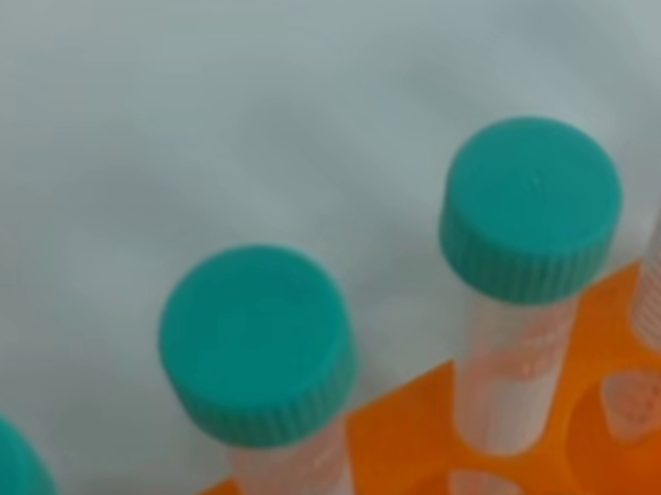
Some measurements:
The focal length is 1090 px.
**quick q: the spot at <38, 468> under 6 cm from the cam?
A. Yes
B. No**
B.

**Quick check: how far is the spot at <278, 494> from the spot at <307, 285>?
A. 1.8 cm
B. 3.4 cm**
B.

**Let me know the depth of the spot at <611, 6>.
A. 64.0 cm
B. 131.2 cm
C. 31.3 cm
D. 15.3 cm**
C.

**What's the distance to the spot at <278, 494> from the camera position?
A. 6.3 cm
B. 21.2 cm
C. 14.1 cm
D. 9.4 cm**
C.

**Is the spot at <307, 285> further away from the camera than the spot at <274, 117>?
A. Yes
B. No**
B.

